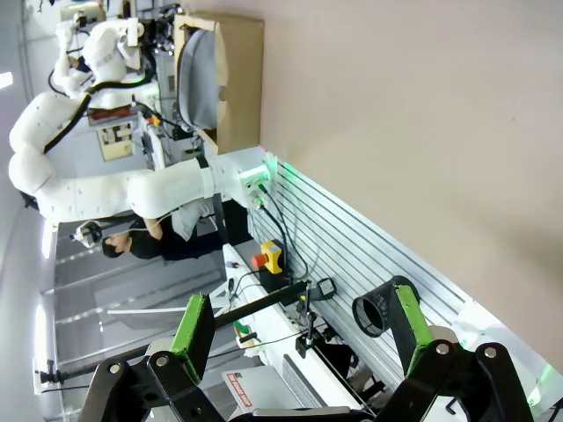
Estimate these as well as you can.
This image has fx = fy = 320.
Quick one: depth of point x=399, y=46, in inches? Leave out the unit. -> 10.6
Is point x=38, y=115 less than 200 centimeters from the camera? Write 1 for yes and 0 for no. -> 1
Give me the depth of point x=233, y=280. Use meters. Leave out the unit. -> 1.168
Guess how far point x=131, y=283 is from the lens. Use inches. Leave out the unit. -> 160.3
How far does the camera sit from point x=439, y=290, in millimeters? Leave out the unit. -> 492
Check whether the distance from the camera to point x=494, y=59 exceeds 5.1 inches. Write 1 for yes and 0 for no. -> 1
